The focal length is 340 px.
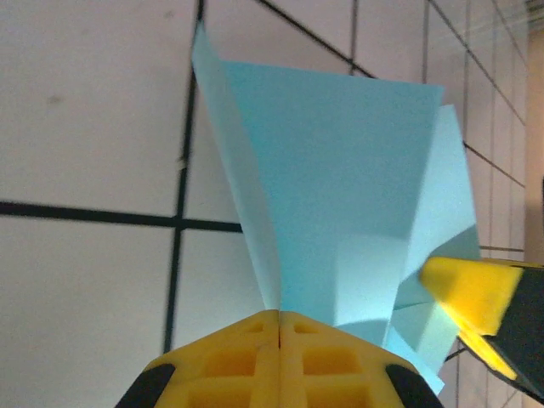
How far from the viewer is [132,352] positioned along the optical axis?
0.352 feet

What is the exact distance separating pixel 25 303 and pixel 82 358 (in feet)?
0.076

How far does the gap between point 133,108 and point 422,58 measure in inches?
9.51

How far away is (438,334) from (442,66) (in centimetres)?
23.3

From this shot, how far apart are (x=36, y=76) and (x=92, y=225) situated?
0.043m

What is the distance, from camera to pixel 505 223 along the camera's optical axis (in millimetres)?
443

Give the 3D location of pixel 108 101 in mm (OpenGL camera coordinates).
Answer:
(-50, 32, -103)

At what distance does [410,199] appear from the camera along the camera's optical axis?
168mm

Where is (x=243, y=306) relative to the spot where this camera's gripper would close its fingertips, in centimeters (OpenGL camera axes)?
(-1.3, -0.7, -4.5)

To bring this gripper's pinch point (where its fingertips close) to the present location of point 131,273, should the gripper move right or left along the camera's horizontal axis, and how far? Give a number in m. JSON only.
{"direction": "left", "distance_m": 0.046}

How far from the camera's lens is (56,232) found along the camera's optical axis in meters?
0.093

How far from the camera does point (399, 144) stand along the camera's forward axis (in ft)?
0.543

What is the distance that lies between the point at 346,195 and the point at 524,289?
3.42 inches

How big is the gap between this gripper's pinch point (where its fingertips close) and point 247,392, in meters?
0.037

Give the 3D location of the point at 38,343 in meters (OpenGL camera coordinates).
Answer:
(-0.063, -0.037, -0.090)

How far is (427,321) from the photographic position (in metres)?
0.167

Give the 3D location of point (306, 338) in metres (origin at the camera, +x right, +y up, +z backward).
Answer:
(0.008, -0.030, -0.075)

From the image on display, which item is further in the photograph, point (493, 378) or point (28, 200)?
point (493, 378)

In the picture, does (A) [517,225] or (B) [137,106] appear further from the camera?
(A) [517,225]

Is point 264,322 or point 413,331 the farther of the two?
point 413,331

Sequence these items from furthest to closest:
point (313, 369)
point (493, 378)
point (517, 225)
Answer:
point (517, 225) > point (493, 378) > point (313, 369)

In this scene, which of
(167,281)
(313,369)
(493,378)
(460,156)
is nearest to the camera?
(313,369)

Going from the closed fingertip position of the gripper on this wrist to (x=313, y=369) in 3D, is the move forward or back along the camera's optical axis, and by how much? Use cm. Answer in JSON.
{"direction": "back", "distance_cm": 2.2}

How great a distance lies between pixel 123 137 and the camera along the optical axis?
106mm

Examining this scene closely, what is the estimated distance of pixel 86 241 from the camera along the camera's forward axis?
0.098m

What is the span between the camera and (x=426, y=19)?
0.882ft
